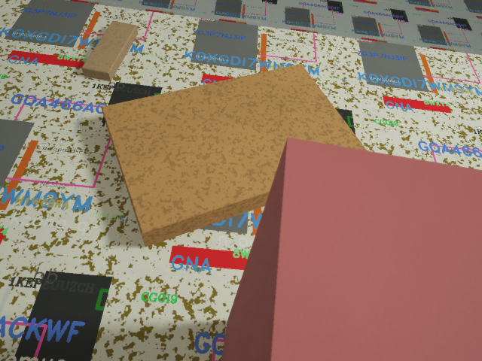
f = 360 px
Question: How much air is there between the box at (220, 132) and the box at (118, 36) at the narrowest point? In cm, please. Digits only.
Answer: 5

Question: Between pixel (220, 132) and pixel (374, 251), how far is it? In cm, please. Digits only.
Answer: 22

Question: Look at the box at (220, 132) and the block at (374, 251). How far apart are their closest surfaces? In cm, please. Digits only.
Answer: 6

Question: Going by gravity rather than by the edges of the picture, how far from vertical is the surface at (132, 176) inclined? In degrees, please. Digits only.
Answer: 90

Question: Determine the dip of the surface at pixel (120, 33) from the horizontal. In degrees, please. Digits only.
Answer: 0

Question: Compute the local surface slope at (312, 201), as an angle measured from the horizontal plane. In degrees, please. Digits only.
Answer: 0

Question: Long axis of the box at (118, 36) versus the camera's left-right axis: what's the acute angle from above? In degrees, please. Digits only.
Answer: 80

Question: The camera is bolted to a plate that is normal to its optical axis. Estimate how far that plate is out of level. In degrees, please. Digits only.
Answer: 34

